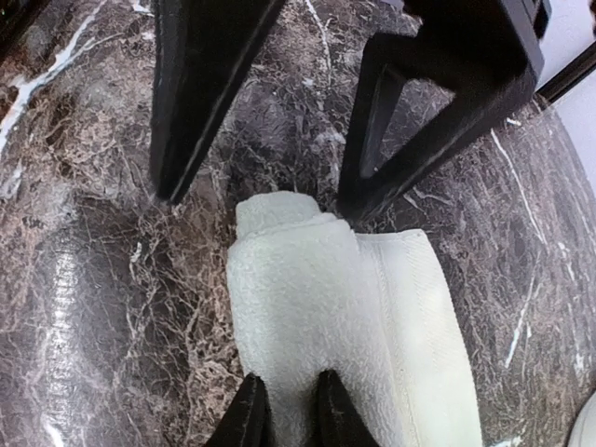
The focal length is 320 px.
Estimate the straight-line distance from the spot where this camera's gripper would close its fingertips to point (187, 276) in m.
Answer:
0.057

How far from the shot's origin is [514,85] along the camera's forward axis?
0.071 meters

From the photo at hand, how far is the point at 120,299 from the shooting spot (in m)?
0.107

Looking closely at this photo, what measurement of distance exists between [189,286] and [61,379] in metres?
0.064

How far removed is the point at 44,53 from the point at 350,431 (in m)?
0.227

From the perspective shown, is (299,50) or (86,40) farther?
(299,50)

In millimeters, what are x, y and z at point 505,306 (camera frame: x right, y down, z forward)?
(144, 55, 175)

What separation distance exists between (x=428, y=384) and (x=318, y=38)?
22.9cm

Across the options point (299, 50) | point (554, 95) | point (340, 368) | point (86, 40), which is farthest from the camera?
point (554, 95)

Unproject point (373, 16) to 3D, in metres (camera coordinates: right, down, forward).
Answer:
(0.083, -0.204, 0.260)

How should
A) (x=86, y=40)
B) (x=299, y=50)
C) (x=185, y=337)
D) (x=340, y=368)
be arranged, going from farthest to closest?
(x=299, y=50)
(x=86, y=40)
(x=185, y=337)
(x=340, y=368)

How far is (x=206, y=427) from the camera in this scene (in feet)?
0.327

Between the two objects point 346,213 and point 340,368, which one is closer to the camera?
point 340,368

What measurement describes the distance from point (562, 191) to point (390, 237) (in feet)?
1.023

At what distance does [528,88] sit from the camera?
74 millimetres

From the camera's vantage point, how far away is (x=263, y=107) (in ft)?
0.538

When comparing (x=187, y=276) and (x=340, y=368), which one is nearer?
(x=340, y=368)

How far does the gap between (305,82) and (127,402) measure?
0.190 m

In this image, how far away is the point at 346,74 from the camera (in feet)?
0.661

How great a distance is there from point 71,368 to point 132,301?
0.037 m

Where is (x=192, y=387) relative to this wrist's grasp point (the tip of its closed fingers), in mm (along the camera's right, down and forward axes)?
(-36, 9, 10)

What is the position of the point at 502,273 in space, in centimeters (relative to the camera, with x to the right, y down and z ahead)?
(14.7, 3.4, 18.5)

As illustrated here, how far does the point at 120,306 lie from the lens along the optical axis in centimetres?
10.6

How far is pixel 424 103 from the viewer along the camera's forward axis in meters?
0.223

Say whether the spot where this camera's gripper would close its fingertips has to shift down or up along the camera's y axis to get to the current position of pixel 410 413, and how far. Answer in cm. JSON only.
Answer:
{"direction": "down", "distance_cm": 2.7}

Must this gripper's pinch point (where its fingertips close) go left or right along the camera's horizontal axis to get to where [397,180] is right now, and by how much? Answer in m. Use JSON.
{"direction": "right", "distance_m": 0.034}

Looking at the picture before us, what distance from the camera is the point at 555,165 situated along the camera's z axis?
30.2cm
